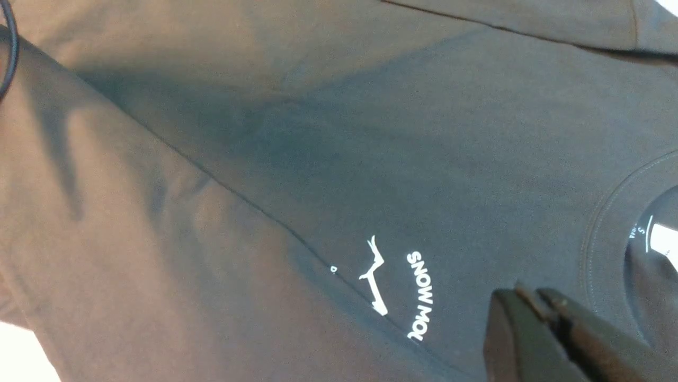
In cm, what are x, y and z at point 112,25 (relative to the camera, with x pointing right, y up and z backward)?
(-20.2, 15.3, -43.2)

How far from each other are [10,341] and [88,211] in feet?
0.355

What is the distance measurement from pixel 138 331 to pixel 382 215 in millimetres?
192

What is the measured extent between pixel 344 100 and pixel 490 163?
124mm

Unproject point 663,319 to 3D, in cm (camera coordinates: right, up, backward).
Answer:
(20.4, -7.7, -30.2)

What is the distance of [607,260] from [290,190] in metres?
0.224

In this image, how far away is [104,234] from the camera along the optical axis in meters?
0.371

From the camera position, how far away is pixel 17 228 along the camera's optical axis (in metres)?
0.380

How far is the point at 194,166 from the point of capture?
15.02 inches

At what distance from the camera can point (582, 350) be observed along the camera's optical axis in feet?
0.319

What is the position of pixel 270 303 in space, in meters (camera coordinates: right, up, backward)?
(-0.047, -0.074, -0.336)

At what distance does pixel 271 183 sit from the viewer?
14.48 inches

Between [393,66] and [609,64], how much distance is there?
16.3cm

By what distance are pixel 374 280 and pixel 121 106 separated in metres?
0.262

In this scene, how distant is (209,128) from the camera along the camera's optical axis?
1.286ft

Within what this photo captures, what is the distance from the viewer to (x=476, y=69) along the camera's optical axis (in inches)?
14.98

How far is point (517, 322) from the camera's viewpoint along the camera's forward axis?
100mm

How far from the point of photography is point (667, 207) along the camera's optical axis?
12.80 inches
